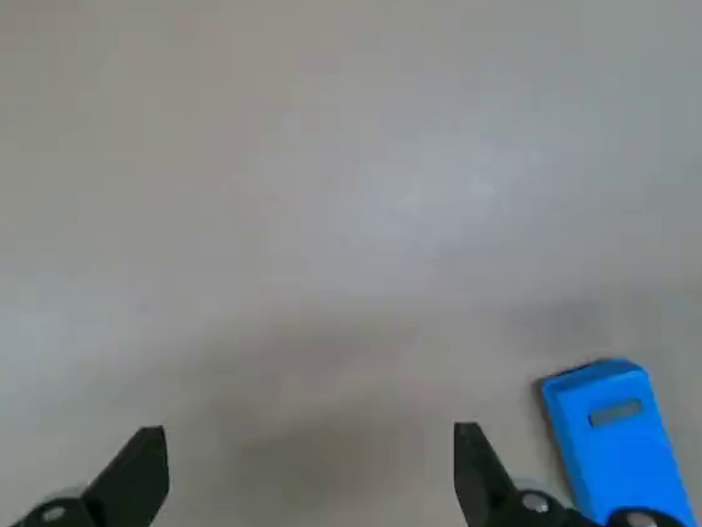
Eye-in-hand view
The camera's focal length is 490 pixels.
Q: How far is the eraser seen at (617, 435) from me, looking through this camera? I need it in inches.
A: 11.0
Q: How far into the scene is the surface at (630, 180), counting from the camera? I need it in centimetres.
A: 30.8
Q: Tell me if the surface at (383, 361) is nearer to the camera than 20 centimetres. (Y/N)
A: N
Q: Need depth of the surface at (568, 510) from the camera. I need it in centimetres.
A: 10.2
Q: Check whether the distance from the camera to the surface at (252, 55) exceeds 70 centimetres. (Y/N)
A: N
